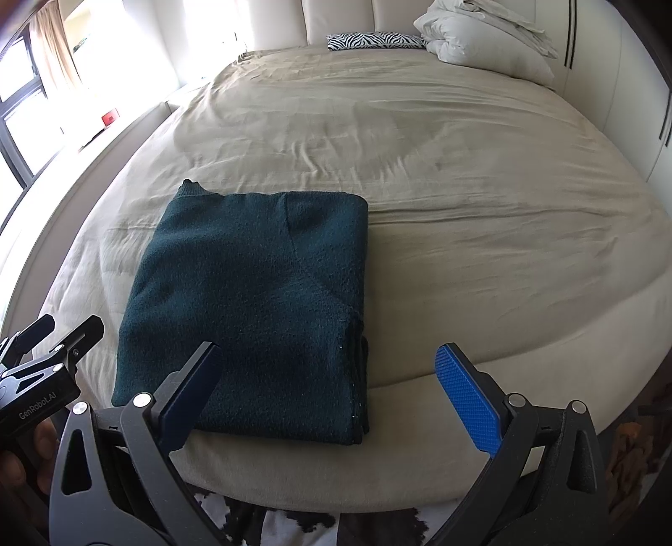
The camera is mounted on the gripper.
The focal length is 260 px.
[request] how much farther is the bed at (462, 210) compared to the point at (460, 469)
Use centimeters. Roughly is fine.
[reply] 16
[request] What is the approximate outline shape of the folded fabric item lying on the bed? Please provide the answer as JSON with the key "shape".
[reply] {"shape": "rectangular"}
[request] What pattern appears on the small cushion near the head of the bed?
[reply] The small cushion displays a black-and-white striped pattern resembling zebra print.
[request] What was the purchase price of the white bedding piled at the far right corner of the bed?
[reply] The purchase price of the white bedding cannot be determined from the photo.
